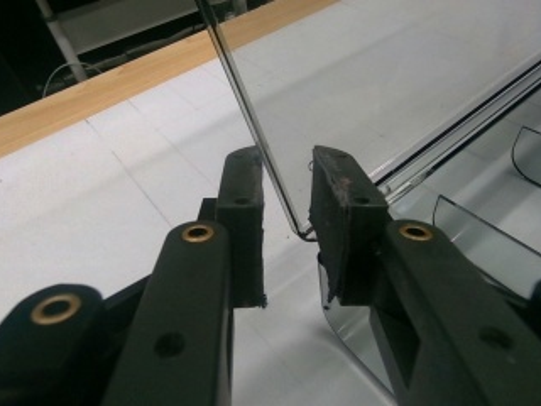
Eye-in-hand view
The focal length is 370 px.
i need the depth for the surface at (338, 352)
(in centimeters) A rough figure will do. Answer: 13
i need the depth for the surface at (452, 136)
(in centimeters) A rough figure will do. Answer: 14
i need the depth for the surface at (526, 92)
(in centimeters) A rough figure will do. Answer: 15
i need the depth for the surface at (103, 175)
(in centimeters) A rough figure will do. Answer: 21
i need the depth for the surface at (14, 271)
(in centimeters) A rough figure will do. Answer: 17
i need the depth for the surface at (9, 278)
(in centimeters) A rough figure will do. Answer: 17
